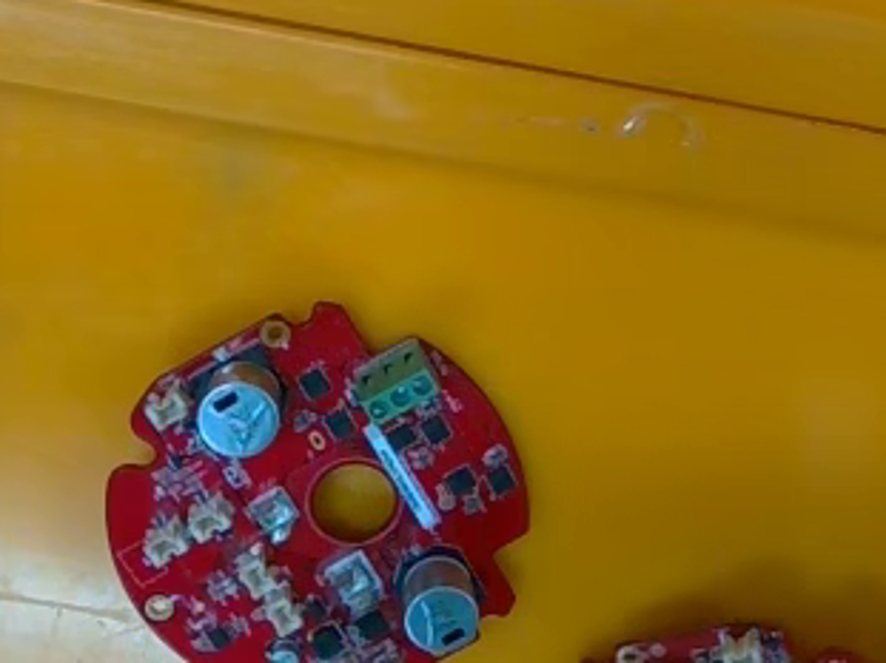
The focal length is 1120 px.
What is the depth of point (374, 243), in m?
0.24
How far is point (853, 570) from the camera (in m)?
0.26
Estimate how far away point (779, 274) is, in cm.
23.5
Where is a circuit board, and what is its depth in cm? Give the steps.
Position in the image: (237, 567)
Edge pixels: (144, 614), (485, 402)
Span in pixels = √((485 − 144)² + (614 − 402)²) = 402 px
True span ≈ 9.0 cm
Depth = focal length × true span / span in pixels = 1120 × 9.0 / 402 = 25.1 cm
